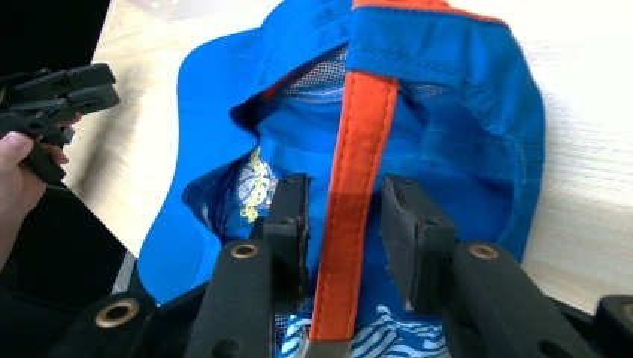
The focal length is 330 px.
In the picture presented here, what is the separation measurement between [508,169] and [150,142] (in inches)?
12.40

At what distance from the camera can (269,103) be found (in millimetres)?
193

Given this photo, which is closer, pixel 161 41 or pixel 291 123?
pixel 291 123

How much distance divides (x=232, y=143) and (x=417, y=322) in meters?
0.165

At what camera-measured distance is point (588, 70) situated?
111 millimetres

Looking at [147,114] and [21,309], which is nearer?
[147,114]

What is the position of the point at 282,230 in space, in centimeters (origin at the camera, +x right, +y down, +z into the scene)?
(-0.8, 1.2, 7.4)

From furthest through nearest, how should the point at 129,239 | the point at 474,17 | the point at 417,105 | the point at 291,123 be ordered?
the point at 129,239 > the point at 291,123 > the point at 417,105 > the point at 474,17

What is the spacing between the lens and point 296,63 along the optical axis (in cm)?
15.5

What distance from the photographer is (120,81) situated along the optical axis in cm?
41.2

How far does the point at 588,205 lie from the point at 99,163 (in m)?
0.463

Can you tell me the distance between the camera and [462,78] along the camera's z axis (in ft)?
0.299

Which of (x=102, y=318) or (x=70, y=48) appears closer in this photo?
(x=102, y=318)

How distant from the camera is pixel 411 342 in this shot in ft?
0.362

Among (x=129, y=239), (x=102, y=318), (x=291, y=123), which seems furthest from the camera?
(x=129, y=239)

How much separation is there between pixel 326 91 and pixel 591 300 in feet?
0.452

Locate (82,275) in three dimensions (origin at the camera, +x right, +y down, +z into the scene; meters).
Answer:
(-0.935, 0.388, 1.291)

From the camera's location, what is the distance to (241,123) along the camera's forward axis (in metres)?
0.198

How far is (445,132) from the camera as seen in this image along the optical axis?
0.131m

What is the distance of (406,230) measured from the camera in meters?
0.076

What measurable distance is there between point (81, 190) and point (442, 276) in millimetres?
483

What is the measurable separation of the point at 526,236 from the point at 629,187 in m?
0.032

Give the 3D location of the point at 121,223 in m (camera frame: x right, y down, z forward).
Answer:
(-0.197, 0.045, 0.327)
